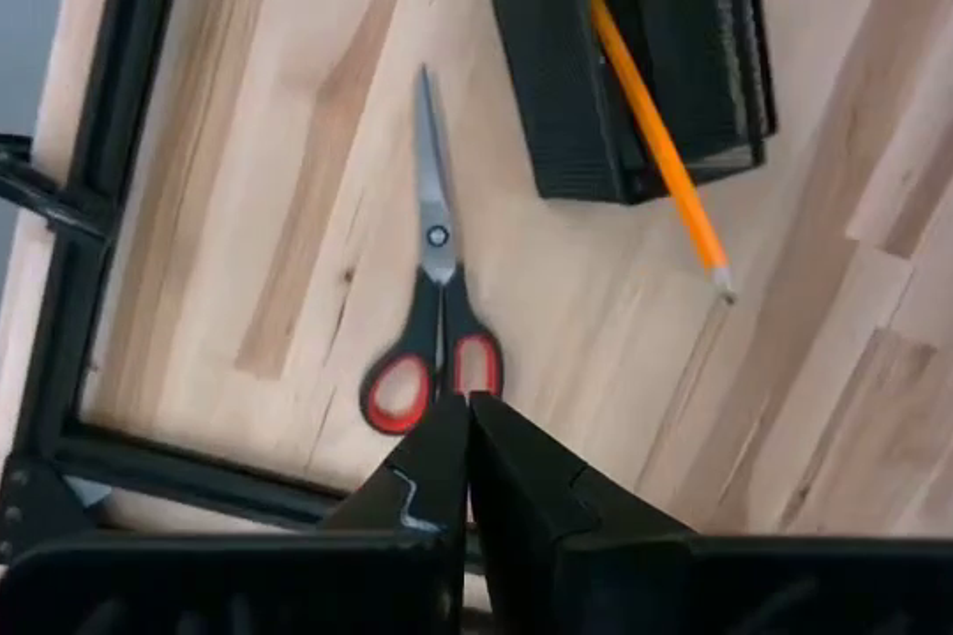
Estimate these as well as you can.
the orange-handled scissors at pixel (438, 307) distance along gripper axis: 18.2 centimetres
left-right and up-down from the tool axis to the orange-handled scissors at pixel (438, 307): 0.4 centimetres left, 3.8 centimetres down
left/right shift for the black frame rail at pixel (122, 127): 14.3 centimetres left
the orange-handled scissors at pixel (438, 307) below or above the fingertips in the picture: above
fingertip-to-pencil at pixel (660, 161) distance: 14.8 centimetres
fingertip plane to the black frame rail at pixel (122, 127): 16.5 centimetres
